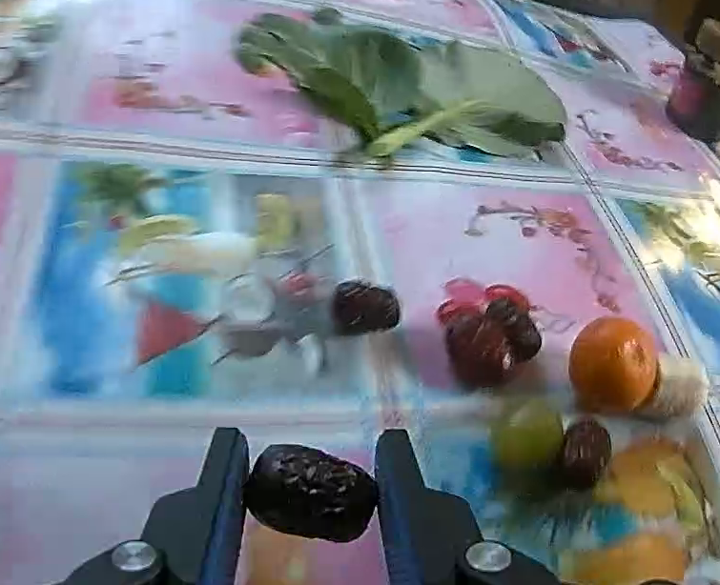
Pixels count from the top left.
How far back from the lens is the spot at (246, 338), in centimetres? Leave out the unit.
21.6
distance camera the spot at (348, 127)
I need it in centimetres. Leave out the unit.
31.3
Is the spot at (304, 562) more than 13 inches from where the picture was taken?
no
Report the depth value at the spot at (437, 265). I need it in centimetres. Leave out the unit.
25.8
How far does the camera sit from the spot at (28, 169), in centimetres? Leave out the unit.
23.8
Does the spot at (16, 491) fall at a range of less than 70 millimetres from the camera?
no
